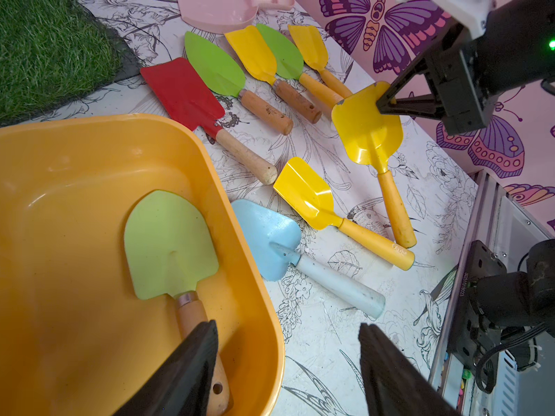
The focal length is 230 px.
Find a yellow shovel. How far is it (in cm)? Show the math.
Position in the image: (368, 130)
Edge pixels: (358, 92), (405, 247)
Span in the image = √((405 - 358)² + (247 - 92)²) = 162 px
Physical span ≈ 19.2 cm
Depth = focal length · physical span / span in the image = 230 · 19.2 / 162 = 27.3 cm
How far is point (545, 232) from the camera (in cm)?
49.6
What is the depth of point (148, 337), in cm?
19.0
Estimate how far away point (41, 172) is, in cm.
18.7
